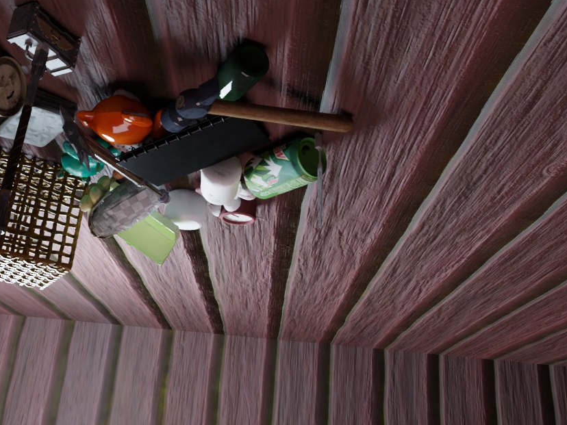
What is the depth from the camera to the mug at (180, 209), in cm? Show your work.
Edge pixels: (159, 210), (207, 209)
True span across the line of sight ≈ 10.8 cm
Apparent span = sqrt((207 - 159)^2 + (210 - 209)^2) = 48 px
Focal length ≈ 630 px
Depth = focal length * true span / apparent span = 630 * 10.8 / 48 = 141.8 cm
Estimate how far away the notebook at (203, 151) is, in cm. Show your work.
Edge pixels: (130, 171), (259, 122)
True span across the line of sight ≈ 23.6 cm
Apparent span = sqrt((259 - 130)^2 + (171 - 122)^2) = 138 px
Depth = focal length * true span / apparent span = 630 * 23.6 / 138 = 107.7 cm
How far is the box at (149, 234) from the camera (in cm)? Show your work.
Edge pixels: (119, 232), (163, 263)
True span across the line of sight ≈ 12.0 cm
Apparent span = sqrt((163 - 119)^2 + (263 - 232)^2) = 54 px
Depth = focal length * true span / apparent span = 630 * 12.0 / 54 = 140.0 cm
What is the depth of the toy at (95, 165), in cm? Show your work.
Edge pixels: (62, 154), (121, 154)
True span across the line of sight ≈ 11.4 cm
Apparent span = 121 - 62 = 59 px
Depth = focal length * true span / apparent span = 630 * 11.4 / 59 = 121.7 cm
